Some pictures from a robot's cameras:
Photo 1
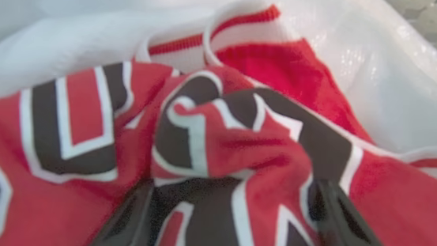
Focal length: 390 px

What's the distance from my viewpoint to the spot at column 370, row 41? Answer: The camera is 151 mm from the spot at column 370, row 41.
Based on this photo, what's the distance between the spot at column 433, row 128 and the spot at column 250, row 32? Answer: Roughly 79 mm.
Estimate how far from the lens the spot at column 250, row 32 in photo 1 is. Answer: 128 mm from the camera.
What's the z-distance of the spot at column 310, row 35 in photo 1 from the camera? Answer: The camera is 151 mm from the spot at column 310, row 35 in photo 1.
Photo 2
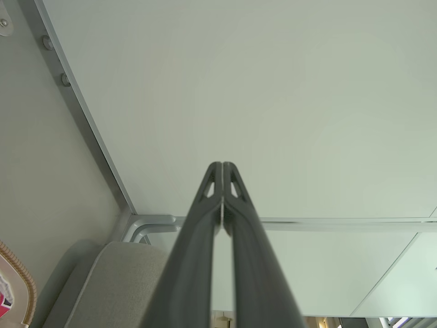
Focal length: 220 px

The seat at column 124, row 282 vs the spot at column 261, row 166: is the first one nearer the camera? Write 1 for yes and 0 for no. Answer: 1
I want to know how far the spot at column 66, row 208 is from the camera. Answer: I'd estimate 634 mm.
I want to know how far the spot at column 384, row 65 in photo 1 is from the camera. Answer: Depth: 151 mm.
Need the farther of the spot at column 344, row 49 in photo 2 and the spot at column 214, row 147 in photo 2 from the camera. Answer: It's the spot at column 214, row 147 in photo 2.
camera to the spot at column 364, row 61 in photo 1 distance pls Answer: It's roughly 151 mm from the lens.
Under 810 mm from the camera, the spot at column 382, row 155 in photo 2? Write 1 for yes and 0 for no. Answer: 1
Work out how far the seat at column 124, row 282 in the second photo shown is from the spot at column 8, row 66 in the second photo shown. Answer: ~573 mm
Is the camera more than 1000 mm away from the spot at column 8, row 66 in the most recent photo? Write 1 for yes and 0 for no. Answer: 0
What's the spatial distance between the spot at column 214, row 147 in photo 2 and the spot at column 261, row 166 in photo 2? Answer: roughly 159 mm
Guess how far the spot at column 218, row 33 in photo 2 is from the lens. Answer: It's roughly 469 mm from the lens.
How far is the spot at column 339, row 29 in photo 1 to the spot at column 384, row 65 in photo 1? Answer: 22 mm or so.
